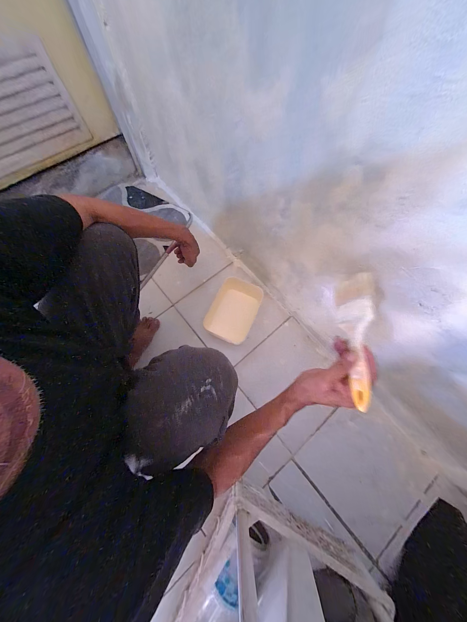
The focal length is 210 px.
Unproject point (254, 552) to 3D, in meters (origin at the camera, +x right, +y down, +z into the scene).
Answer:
(0.038, 0.442, 0.380)

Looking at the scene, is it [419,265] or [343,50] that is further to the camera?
[419,265]

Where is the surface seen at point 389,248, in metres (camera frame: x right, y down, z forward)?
(0.244, -0.098, 0.325)

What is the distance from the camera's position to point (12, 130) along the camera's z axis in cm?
60.5

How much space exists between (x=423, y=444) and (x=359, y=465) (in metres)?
0.177

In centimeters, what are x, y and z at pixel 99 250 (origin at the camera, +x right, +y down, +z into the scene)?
(-23.5, -10.6, 36.6)

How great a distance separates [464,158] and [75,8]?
923 mm

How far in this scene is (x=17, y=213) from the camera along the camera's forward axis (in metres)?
0.286

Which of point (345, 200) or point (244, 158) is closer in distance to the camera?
point (345, 200)

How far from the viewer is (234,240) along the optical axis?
73.6 centimetres

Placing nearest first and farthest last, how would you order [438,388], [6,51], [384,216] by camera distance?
[384,216]
[438,388]
[6,51]

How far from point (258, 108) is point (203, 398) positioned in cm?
47.9

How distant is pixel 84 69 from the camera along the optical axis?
60.0 centimetres

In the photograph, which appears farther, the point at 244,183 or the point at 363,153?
the point at 244,183

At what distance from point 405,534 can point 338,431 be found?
25.6 cm

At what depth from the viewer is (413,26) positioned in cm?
18.6

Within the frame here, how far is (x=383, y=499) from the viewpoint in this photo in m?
0.536

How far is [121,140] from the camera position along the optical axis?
756 mm

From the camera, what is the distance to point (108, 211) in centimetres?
38.8

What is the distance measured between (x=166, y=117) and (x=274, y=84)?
48.1cm

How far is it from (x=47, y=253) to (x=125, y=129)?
2.217ft

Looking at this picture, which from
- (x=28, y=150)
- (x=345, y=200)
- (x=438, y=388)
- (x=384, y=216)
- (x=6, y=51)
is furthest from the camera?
(x=28, y=150)

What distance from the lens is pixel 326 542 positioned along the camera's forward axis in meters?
0.441
